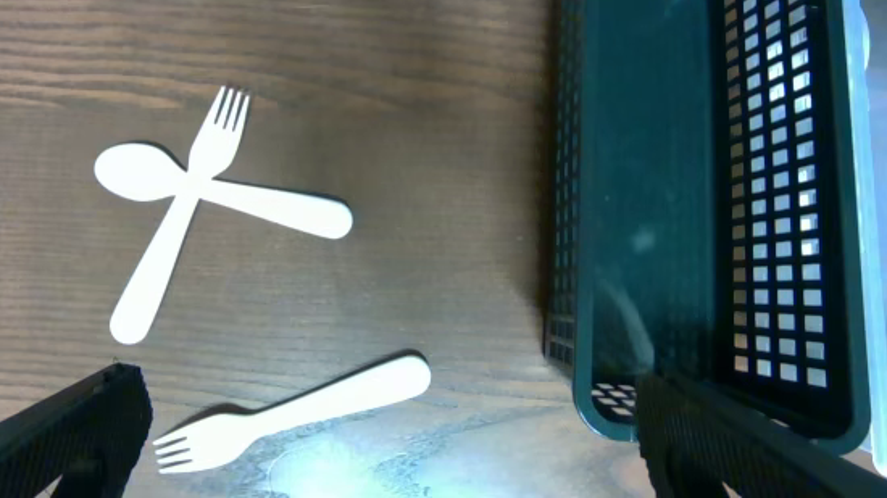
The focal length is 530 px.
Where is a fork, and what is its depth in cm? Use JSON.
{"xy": [207, 444], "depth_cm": 29.2}
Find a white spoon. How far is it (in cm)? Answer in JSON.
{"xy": [139, 173], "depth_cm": 31.8}
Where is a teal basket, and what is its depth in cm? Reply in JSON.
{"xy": [705, 282], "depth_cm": 31.6}
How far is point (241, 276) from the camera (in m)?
0.310
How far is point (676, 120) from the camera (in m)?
0.333
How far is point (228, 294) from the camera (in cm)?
30.8
